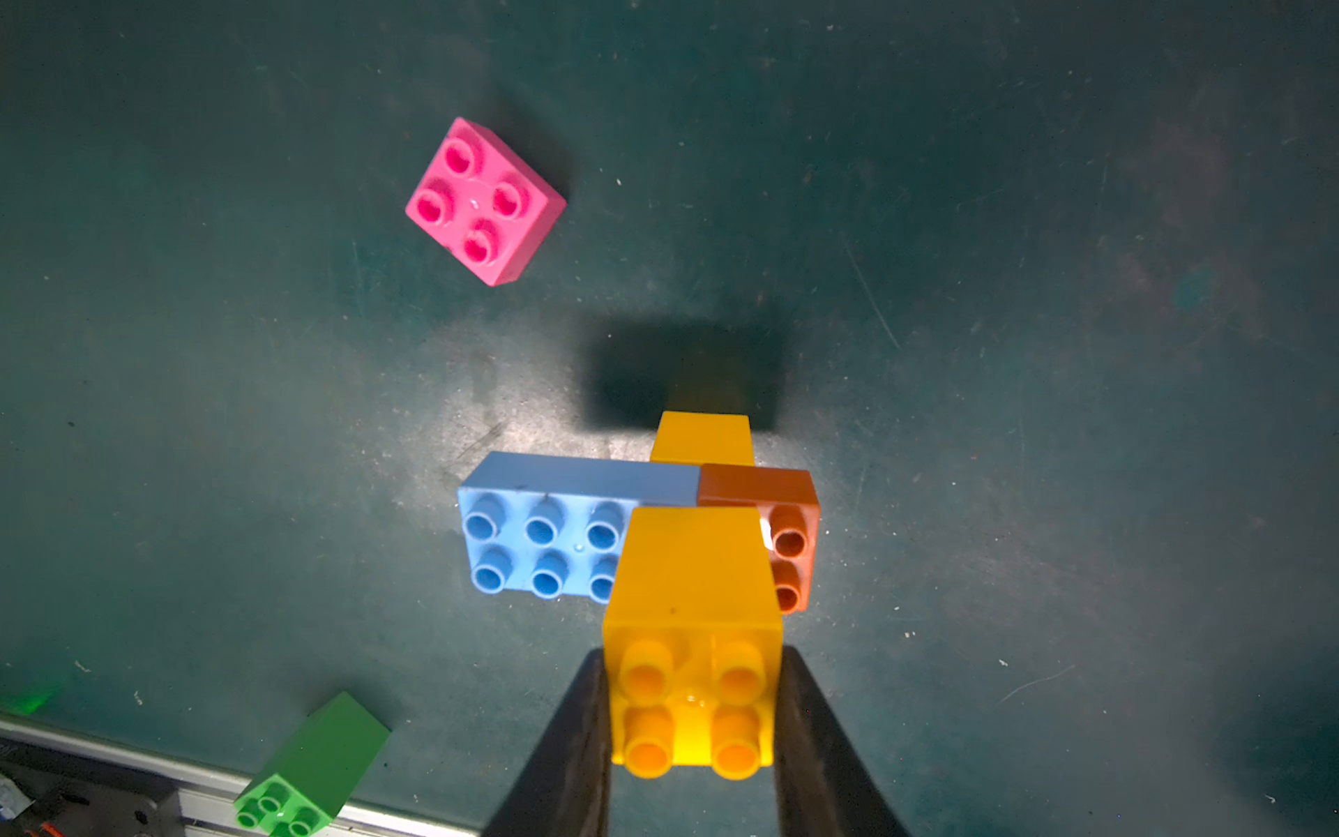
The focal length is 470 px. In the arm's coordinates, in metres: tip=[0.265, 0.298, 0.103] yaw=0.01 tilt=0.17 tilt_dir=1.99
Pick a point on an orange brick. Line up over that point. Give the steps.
Orange brick: pixel (789, 543)
Where the gripper would land: (682, 679)
Offset right in the image ≈ 0.026 m
Offset up in the image ≈ 0.010 m
Image right, in the arm's axes = (cos(yaw), sin(yaw)) = (cos(0.01), sin(0.01)) = (1.000, 0.010)
Image up, in the arm's axes = (-sin(yaw), cos(yaw)) = (-0.010, 1.000)
Move = offset right × image right + offset up × image up = 0.026 × (1.000, 0.010) + 0.010 × (-0.010, 1.000) = (0.026, 0.010) m
Goal = tip + move = (0.265, 0.298) + (0.026, 0.010) = (0.291, 0.308) m
Distance to move = √(0.026² + 0.010²) = 0.028 m
Already lined up (within 0.02 m)? 0.028 ≥ 0.02, so no
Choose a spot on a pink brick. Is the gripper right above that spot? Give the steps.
Pink brick: pixel (485, 201)
Where the gripper would land: (682, 679)
Offset right in the image ≈ -0.065 m
Offset up in the image ≈ 0.090 m
Image right, in the arm's axes = (cos(yaw), sin(yaw)) = (cos(0.01), sin(0.01)) = (1.000, 0.010)
Image up, in the arm's axes = (-sin(yaw), cos(yaw)) = (-0.010, 1.000)
Move = offset right × image right + offset up × image up = -0.065 × (1.000, 0.010) + 0.090 × (-0.010, 1.000) = (-0.066, 0.089) m
Goal = tip + move = (0.265, 0.298) + (-0.066, 0.089) = (0.199, 0.387) m
Distance to move = √((-0.066)² + 0.089²) = 0.111 m
Lined up (within 0.02 m)? 0.111 ≥ 0.02, so no
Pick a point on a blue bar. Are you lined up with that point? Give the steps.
Blue bar: pixel (542, 549)
Where the gripper would land: (682, 679)
Offset right in the image ≈ -0.040 m
Offset up in the image ≈ 0.004 m
Image right, in the arm's axes = (cos(yaw), sin(yaw)) = (cos(0.01), sin(0.01)) = (1.000, 0.010)
Image up, in the arm's axes = (-sin(yaw), cos(yaw)) = (-0.010, 1.000)
Move = offset right × image right + offset up × image up = -0.040 × (1.000, 0.010) + 0.004 × (-0.010, 1.000) = (-0.040, 0.004) m
Goal = tip + move = (0.265, 0.298) + (-0.040, 0.004) = (0.225, 0.302) m
Distance to move = √((-0.040)² + 0.004²) = 0.040 m
Lined up (within 0.02 m)? 0.040 ≥ 0.02, so no
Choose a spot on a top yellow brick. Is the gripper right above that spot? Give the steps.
Top yellow brick: pixel (693, 579)
Where the gripper would land: (682, 679)
Offset right in the image ≈ 0.002 m
Offset up in the image ≈ 0.021 m
Image right, in the arm's axes = (cos(yaw), sin(yaw)) = (cos(0.01), sin(0.01)) = (1.000, 0.010)
Image up, in the arm's axes = (-sin(yaw), cos(yaw)) = (-0.010, 1.000)
Move = offset right × image right + offset up × image up = 0.002 × (1.000, 0.010) + 0.021 × (-0.010, 1.000) = (0.002, 0.021) m
Goal = tip + move = (0.265, 0.298) + (0.002, 0.021) = (0.267, 0.319) m
Distance to move = √(0.002² + 0.021²) = 0.021 m
Lined up (within 0.02 m)? 0.021 ≥ 0.02, so no
